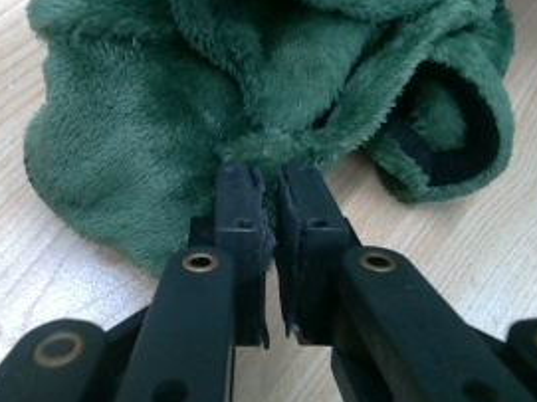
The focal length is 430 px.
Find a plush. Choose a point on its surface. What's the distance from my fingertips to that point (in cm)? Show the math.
Where the fingertips would meet: at (256, 199), depth: about 11.4 cm
Plush: at (270, 48), depth: about 12.3 cm
Ahead = object depth - fingertip depth = 12.3 - 11.4 = 0.9 cm
Right of the fingertips: about 0.5 cm
Down from the fingertips: about -4.2 cm
Distance = sqrt(ahead^2 + right^2 + down^2) = sqrt(0.9^2 + 0.5^2 + (-4.2)^2) = 4.3 cm
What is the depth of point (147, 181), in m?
0.116
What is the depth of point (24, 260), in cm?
12.6
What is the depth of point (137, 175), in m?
0.115
